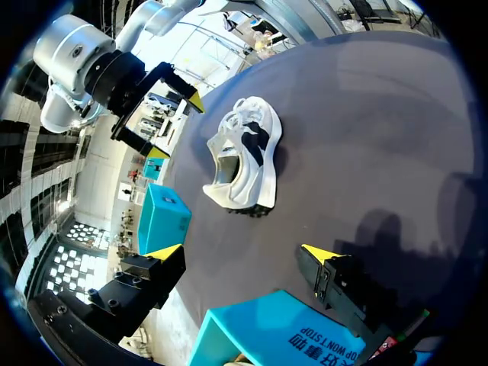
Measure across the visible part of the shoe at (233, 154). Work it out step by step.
True span ≈ 12.0 cm
Endpoints: (211, 152), (272, 158)
Span in pixels = sqrt((272 - 211)^2 + (158 - 152)^2) = 61 px
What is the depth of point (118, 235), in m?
6.199
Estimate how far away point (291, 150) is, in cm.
29.6
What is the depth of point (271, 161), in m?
0.309
